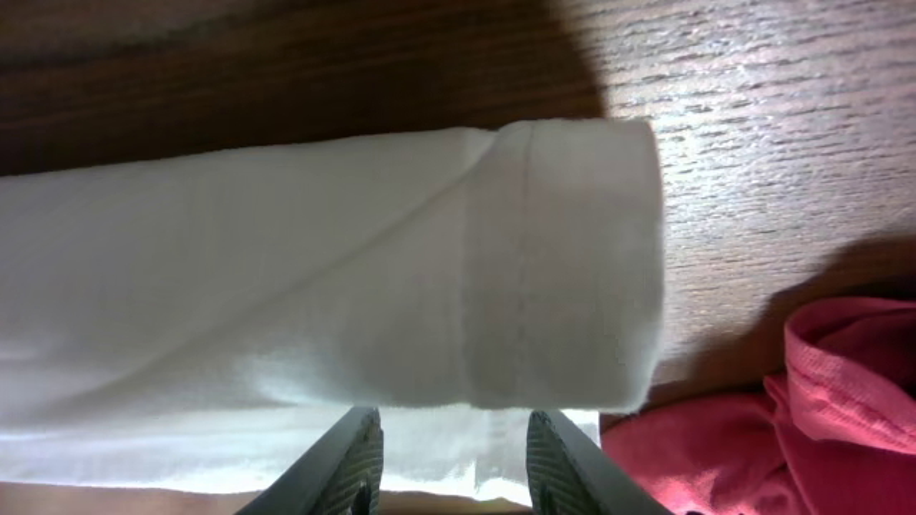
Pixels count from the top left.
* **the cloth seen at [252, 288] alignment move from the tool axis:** Left: 1.3in; up: 1.4in
